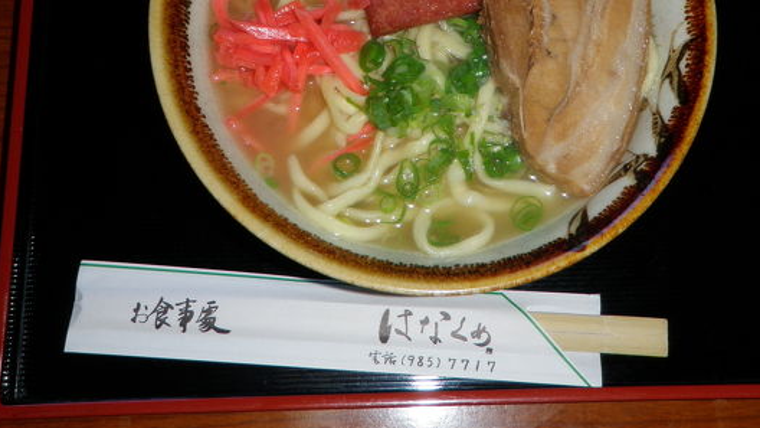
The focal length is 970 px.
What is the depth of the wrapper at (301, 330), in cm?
35.8
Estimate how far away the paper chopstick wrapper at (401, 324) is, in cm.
35.8
